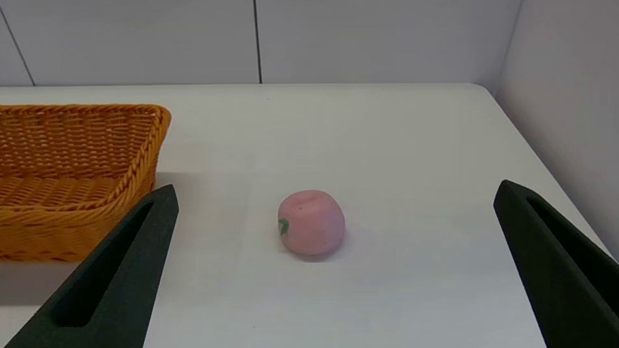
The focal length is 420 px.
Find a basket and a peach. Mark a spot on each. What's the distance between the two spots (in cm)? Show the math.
Basket: at (21, 172), depth ≈ 49.6 cm
Peach: at (310, 222), depth ≈ 37.2 cm
Offset across the image ≈ 34.7 cm
Depth offset = 49.6 - 37.2 = 12.4 cm
Total distance = √(offset across the image² + depth offset²) = √(34.7² + 12.4²) = 36.8 cm
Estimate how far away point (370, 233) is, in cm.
42.8
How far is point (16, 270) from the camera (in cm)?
40.1
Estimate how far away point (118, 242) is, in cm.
9.7
